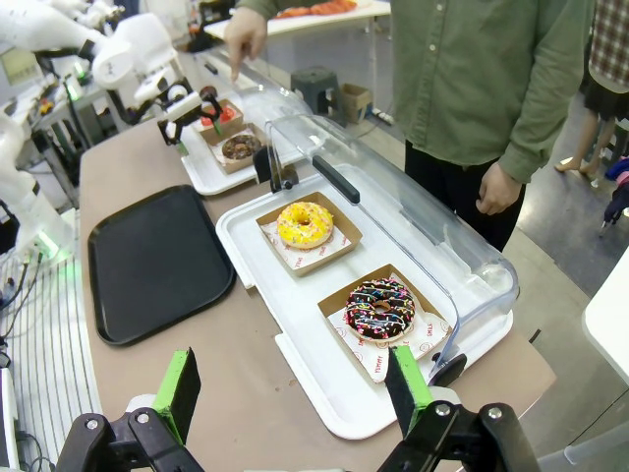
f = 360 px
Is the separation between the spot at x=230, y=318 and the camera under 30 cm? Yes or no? no
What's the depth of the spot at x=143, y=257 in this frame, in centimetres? 62.4 cm
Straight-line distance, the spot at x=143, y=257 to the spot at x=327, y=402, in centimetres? 44.1 cm
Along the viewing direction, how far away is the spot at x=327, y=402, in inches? 15.6 in
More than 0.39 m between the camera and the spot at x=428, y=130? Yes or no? yes
